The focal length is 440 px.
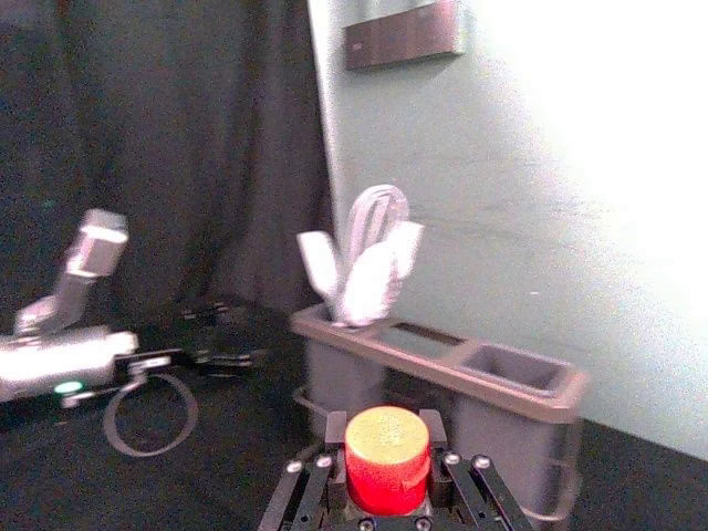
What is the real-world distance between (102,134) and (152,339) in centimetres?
49.2

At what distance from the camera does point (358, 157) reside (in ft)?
3.31

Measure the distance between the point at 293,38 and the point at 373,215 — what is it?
0.73 meters

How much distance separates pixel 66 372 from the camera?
1.291 ft

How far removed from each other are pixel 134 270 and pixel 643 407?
0.96m

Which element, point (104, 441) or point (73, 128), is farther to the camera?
point (73, 128)

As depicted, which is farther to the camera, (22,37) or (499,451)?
(22,37)

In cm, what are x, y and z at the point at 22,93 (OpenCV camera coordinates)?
(-51.7, -27.1, 67.5)

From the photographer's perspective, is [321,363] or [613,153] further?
[613,153]

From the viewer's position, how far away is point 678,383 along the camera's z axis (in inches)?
27.27

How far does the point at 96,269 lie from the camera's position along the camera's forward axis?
1.154 feet

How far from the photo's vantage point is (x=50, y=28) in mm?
685

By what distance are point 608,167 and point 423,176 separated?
34.4 cm

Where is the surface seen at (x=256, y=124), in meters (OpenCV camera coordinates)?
(-0.214, -0.313, 0.956)

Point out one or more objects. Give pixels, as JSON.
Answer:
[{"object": "red cap", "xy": [387, 459]}]

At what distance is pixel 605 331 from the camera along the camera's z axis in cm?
74.5

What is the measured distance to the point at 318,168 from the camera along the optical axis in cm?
97.7

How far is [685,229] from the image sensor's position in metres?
0.64
